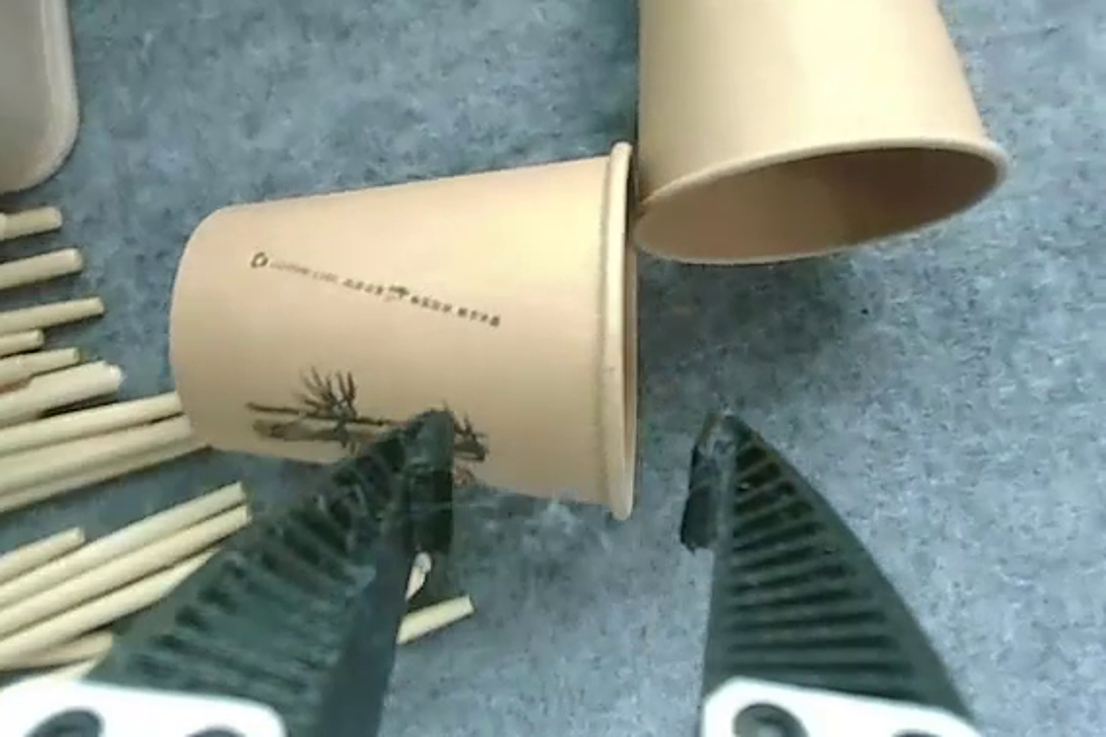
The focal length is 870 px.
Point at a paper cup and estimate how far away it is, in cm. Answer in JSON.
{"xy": [810, 121], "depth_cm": 15.0}
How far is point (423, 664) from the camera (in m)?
0.209
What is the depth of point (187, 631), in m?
0.083
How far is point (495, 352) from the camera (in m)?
0.150
